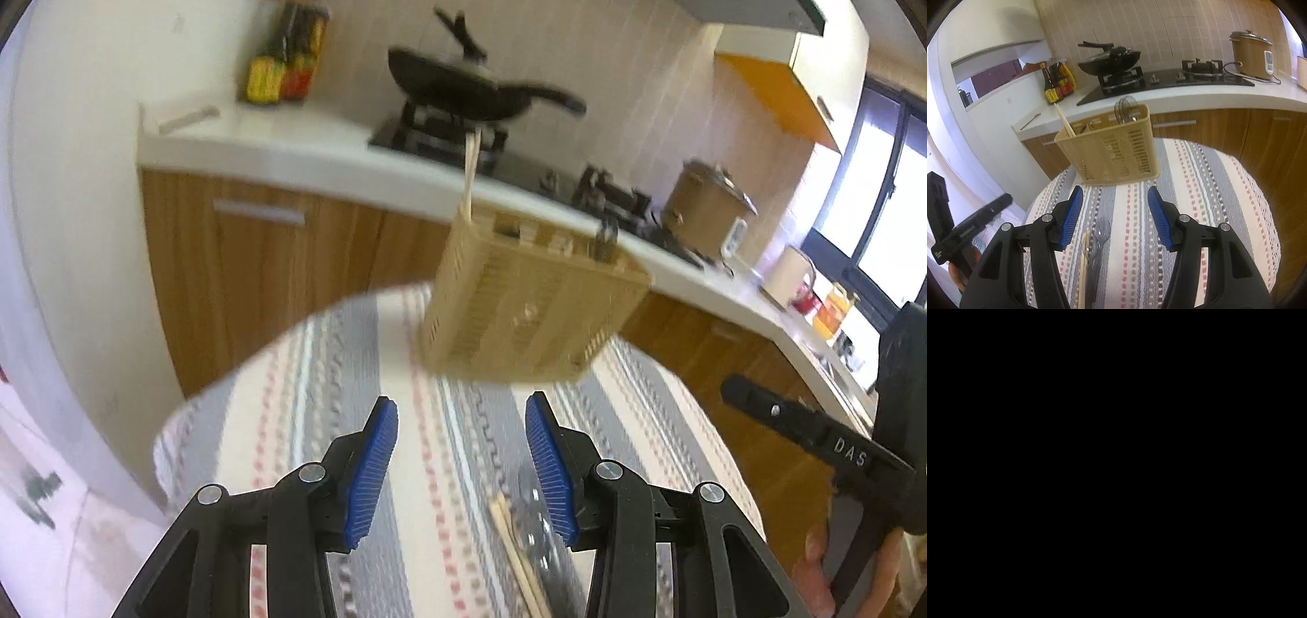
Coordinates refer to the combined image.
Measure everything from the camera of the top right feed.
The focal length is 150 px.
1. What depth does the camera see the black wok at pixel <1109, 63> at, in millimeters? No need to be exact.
~503 millimetres
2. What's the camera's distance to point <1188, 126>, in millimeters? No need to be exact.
~421 millimetres
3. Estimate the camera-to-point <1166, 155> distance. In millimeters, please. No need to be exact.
~345 millimetres
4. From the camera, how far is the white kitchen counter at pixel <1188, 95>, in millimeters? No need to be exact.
~347 millimetres
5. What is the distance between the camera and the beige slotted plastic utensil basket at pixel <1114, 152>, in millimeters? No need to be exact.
~267 millimetres
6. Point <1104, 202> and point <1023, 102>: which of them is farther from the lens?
point <1023, 102>
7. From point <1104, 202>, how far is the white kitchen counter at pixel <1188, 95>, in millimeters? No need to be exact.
~354 millimetres
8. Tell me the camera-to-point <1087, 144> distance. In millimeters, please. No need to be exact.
~260 millimetres
